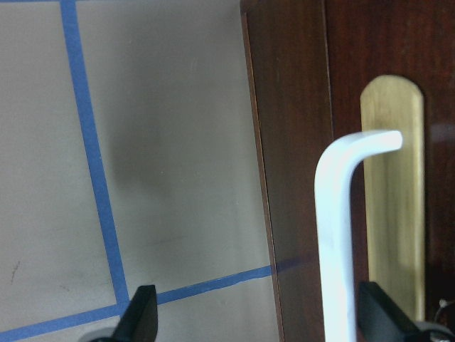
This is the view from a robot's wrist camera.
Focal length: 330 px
Distance from the claw tips to the white handle seen at <340, 158> is estimated at 79 mm.
